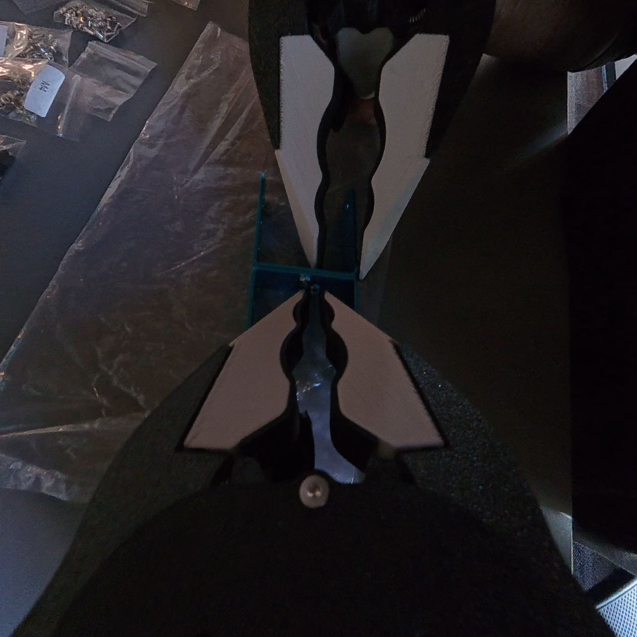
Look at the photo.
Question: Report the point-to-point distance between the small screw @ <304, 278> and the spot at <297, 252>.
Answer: about 3.6 cm

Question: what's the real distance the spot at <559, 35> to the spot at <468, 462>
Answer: about 38.4 cm

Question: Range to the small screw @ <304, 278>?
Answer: about 14.0 cm

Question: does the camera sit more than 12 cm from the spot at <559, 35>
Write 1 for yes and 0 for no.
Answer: 1

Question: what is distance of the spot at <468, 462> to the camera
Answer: about 6.0 cm

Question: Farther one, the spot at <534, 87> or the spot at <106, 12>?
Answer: the spot at <534, 87>

